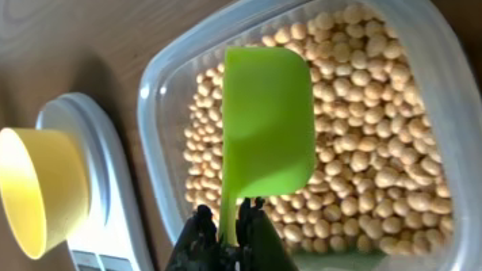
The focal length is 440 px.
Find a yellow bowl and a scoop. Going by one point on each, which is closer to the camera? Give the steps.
Yellow bowl: pixel (44, 176), depth ≈ 35.3 cm
Scoop: pixel (268, 121), depth ≈ 11.2 cm
Comparison: 11.2 < 35.3
Closer: scoop
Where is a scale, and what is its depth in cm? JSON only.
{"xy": [106, 243], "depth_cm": 41.6}
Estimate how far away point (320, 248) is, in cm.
17.8
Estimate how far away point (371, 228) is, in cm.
16.4
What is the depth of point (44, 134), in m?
0.391
